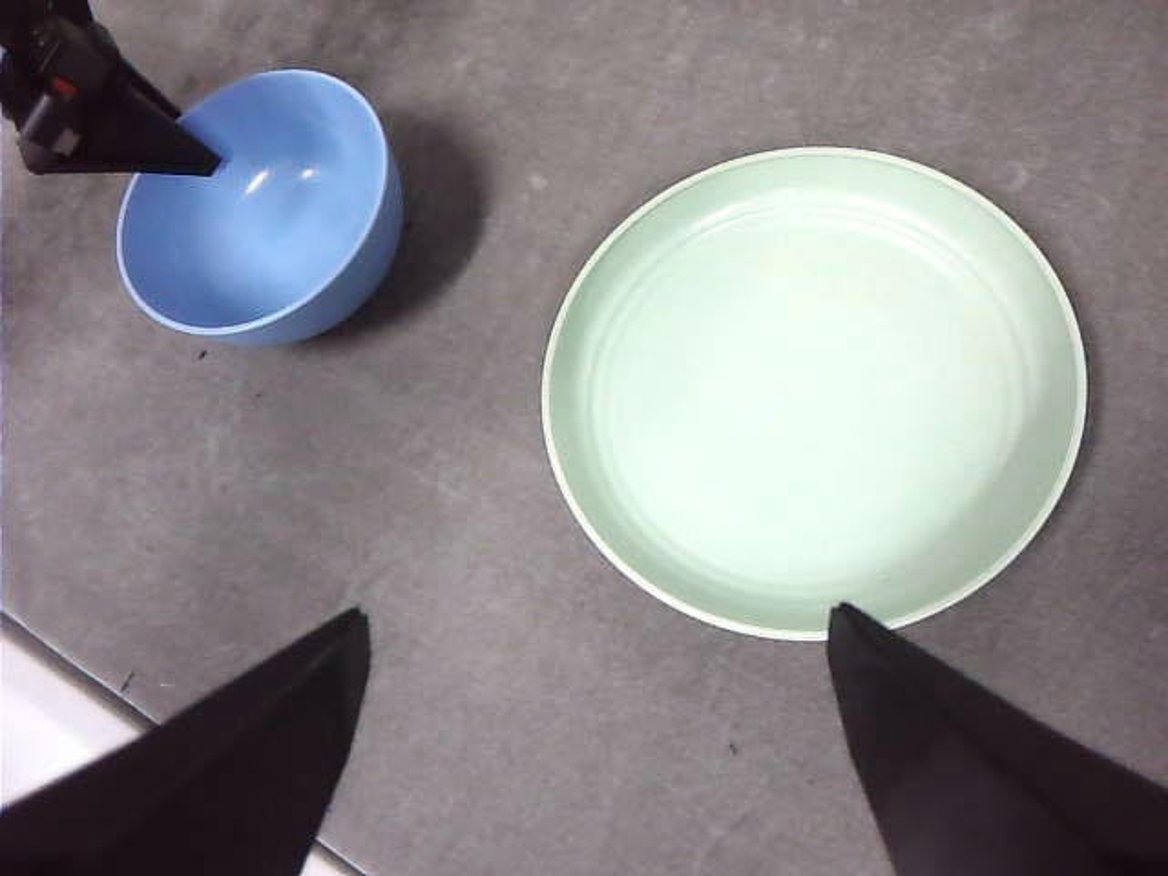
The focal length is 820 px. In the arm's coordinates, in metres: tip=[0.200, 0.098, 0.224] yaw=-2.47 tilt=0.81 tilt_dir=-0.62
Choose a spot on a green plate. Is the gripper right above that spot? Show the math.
Green plate: at (816, 369)
Going straight down, the gripper lands at: (750, 723)
Offset right in the picture ≈ 0.036 m
Offset up in the picture ≈ 0.136 m
Picture right, in the arm's axes = (cos(yaw), sin(yaw)) = (cos(-2.47), sin(-2.47)) = (-0.783, -0.622)
Picture up, in the arm's axes = (-sin(yaw), cos(yaw)) = (0.622, -0.783)
Move = offset right × picture right + offset up × picture up = 0.036 × (-0.783, -0.622) + 0.136 × (0.622, -0.783) = (0.056, -0.129) m
Goal = tip + move = (0.200, 0.098) + (0.056, -0.129) = (0.256, -0.031) m
Length of the move = √(0.056² + (-0.129)²) = 0.141 m
Lined up (within 0.02 m)? 0.141 ≥ 0.02, so no
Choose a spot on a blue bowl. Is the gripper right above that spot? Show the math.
Blue bowl: at (261, 250)
Going straight down, the gripper lands at: (750, 723)
Offset right in the picture ≈ -0.227 m
Offset up in the picture ≈ 0.225 m
Picture right, in the arm's axes = (cos(yaw), sin(yaw)) = (cos(-2.47), sin(-2.47)) = (-0.783, -0.622)
Picture up, in the arm's axes = (-sin(yaw), cos(yaw)) = (0.622, -0.783)
Move = offset right × picture right + offset up × picture up = -0.227 × (-0.783, -0.622) + 0.225 × (0.622, -0.783) = (0.318, -0.035) m
Goal = tip + move = (0.200, 0.098) + (0.318, -0.035) = (0.518, 0.063) m
Length of the move = √(0.318² + (-0.035)²) = 0.320 m
Lined up (within 0.02 m)? 0.320 ≥ 0.02, so no
